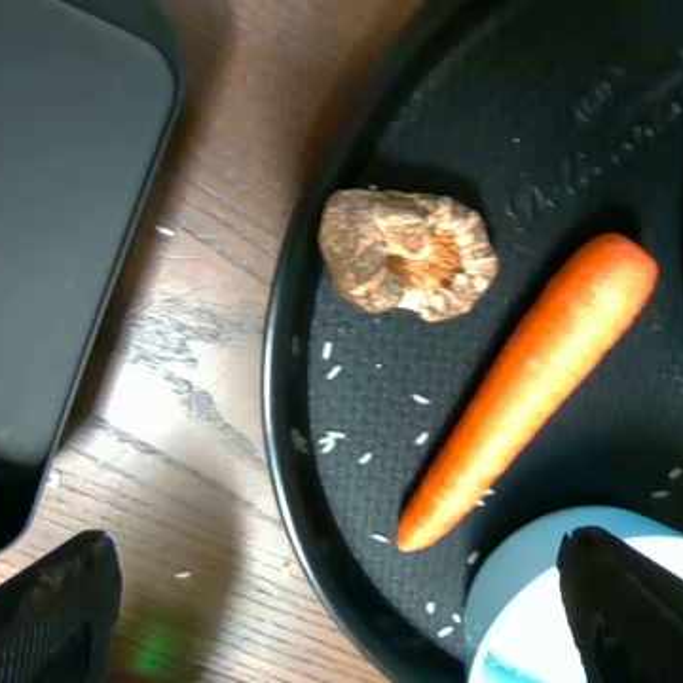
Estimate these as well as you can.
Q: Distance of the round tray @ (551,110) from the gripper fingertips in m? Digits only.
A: 0.180
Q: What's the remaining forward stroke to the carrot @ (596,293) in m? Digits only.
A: 0.118
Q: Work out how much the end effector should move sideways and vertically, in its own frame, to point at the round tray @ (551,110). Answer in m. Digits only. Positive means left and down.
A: (-0.073, -0.051)
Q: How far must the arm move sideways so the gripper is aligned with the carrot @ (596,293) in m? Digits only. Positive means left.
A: -0.084
